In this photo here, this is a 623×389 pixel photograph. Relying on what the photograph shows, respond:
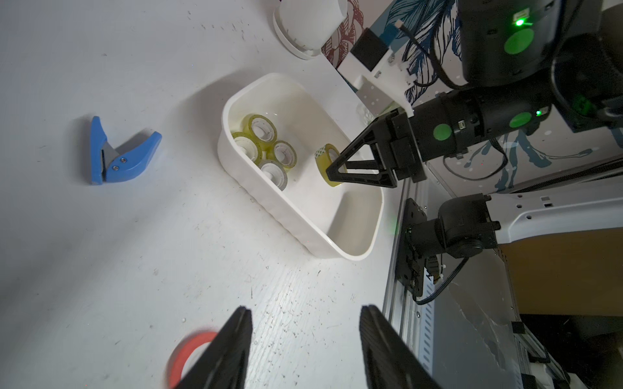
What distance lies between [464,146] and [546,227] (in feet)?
0.760

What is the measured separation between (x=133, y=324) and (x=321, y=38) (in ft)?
1.623

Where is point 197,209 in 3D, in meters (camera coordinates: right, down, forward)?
(-0.122, 0.020, 0.242)

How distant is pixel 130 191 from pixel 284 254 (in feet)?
0.582

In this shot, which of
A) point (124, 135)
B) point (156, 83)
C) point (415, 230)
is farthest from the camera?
point (415, 230)

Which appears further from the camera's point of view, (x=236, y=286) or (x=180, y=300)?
(x=236, y=286)

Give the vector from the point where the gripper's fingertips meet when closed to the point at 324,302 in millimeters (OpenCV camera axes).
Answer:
(23, 93, 202)

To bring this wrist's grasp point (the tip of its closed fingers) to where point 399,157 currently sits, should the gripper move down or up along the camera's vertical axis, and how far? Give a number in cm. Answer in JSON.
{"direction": "up", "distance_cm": 8.0}

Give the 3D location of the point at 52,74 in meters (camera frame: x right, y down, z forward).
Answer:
(-0.243, -0.104, 0.208)

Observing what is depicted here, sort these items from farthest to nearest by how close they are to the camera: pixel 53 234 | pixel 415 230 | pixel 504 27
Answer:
pixel 415 230 → pixel 53 234 → pixel 504 27

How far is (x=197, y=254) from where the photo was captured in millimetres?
227

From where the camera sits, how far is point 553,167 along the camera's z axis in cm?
57.9

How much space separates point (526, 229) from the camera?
322 millimetres

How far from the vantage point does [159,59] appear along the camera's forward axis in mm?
277

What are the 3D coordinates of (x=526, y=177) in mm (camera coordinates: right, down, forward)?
(622, -33, 620)

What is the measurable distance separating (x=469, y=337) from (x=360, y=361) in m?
0.343

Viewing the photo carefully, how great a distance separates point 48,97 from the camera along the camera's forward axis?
0.200 meters

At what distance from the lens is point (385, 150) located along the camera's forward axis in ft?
0.716

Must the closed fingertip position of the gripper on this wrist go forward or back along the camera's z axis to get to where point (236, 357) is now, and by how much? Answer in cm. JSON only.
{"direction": "back", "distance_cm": 2.0}

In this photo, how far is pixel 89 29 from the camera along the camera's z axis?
24.1cm

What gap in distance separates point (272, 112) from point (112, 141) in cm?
20.1

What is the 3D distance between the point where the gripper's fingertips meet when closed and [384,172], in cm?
16.5

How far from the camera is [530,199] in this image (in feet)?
1.090

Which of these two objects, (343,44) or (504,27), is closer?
(504,27)

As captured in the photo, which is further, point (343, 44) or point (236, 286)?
point (343, 44)

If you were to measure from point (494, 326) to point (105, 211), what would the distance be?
82.0 centimetres

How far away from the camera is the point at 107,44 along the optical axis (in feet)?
0.808
